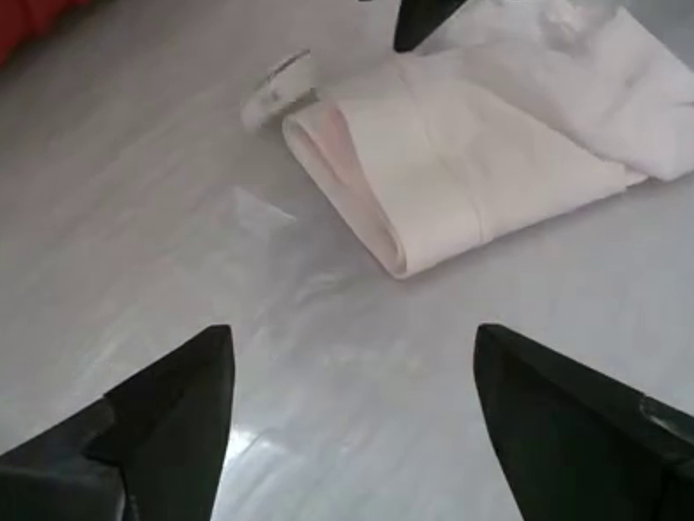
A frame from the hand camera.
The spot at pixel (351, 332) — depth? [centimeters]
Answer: 25.0 cm.
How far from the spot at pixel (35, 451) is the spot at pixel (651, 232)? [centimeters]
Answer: 30.0 cm.
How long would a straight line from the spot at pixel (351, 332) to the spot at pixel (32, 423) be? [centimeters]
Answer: 13.6 cm.
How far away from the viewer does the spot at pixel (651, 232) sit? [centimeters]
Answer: 29.3 cm.
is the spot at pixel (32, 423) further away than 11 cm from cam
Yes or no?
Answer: Yes.
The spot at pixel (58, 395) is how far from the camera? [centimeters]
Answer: 22.3 cm.
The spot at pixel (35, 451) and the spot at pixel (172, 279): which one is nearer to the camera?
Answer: The spot at pixel (35, 451).
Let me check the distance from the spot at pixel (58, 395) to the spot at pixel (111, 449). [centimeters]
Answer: 19.1 cm.
